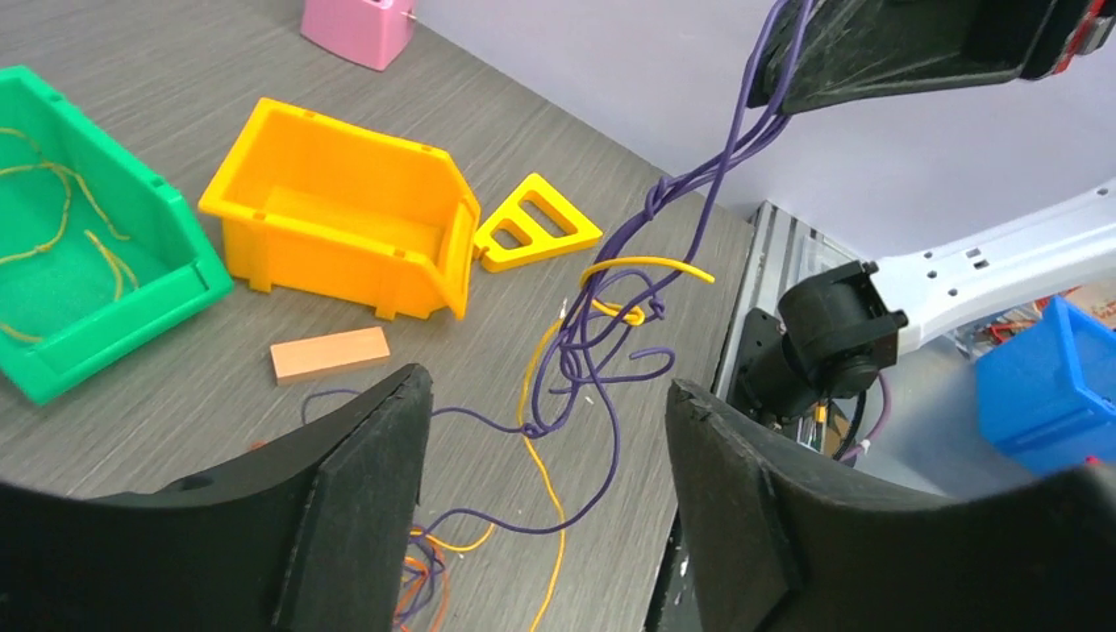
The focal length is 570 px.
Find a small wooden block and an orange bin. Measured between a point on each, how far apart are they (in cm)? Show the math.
Small wooden block: pixel (319, 356), depth ≈ 38.7 cm
Orange bin: pixel (342, 203), depth ≈ 47.9 cm
Difference across the image ≈ 12.4 cm
Depth difference = 47.9 − 38.7 = 9.2 cm
Straight-line distance = √(difference across the image² + depth difference²) = √(12.4² + 9.2²) = 15.4 cm
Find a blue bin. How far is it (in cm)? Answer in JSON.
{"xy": [1048, 371], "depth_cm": 56.9}
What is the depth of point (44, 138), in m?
0.372
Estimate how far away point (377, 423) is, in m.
0.104
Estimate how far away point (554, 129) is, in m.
0.665
